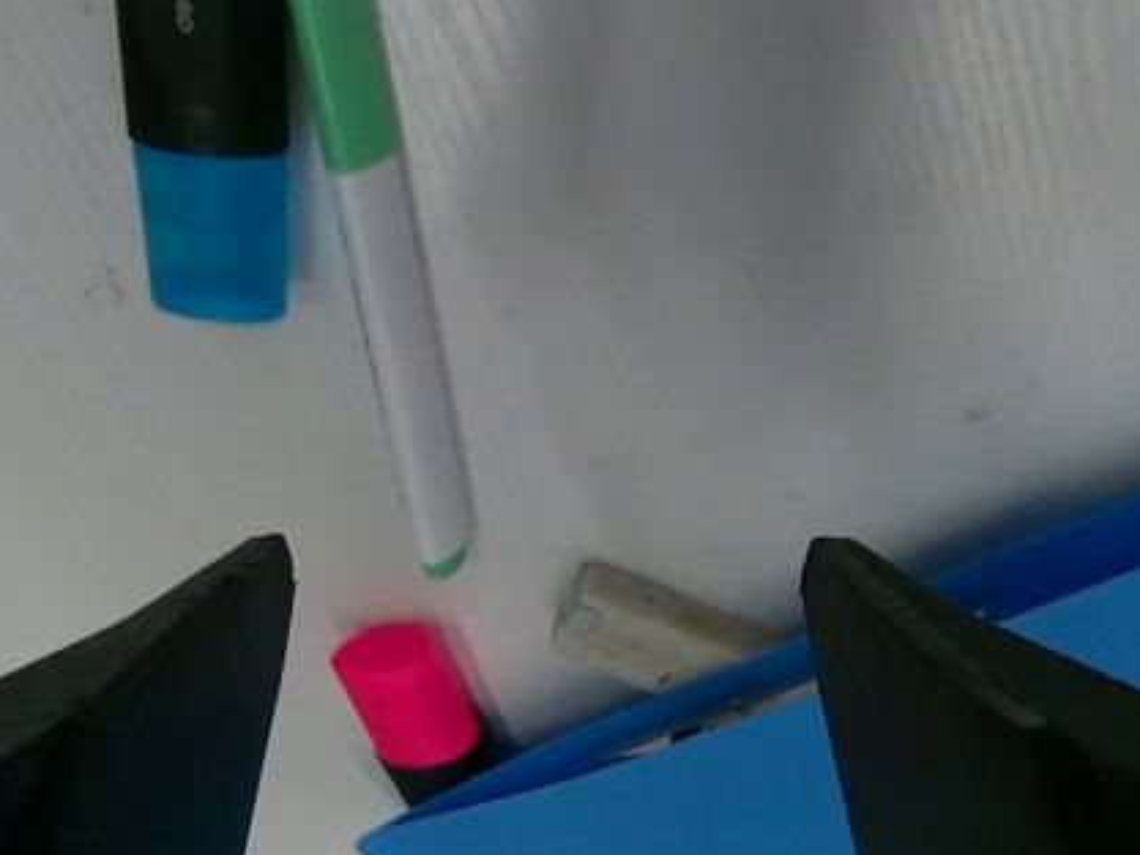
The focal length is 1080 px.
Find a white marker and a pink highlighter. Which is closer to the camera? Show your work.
White marker: at (329, 4), depth ≈ 16.5 cm
Pink highlighter: at (395, 667), depth ≈ 23.9 cm
Comparison: 16.5 < 23.9
Closer to the camera: white marker
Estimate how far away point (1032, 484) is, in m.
0.20
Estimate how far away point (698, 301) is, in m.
0.19
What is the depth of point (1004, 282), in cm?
18.3
